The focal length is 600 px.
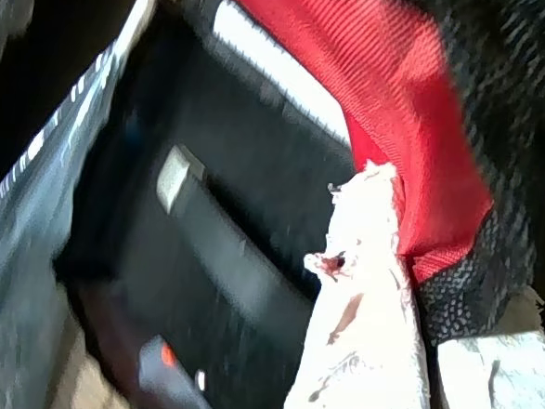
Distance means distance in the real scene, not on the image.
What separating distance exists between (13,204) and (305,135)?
0.534 meters

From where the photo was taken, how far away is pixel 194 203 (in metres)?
0.342

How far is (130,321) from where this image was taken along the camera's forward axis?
38.2 cm

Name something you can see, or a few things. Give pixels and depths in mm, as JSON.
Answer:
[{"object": "case", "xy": [227, 191], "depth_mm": 326}]

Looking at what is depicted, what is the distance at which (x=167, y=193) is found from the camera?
0.373 metres

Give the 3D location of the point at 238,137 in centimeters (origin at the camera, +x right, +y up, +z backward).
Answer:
(-1.7, 3.6, -32.8)

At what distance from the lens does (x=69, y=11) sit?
27.48 inches

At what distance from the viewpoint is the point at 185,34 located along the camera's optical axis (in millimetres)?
367

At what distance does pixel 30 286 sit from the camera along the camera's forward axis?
716 millimetres

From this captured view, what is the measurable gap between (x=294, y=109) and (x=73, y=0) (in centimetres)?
49.9

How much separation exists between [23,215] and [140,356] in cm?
39.6

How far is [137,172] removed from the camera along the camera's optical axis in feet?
1.311

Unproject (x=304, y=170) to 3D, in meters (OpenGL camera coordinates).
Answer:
(0.016, 0.016, -0.279)

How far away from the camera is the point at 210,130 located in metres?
0.350
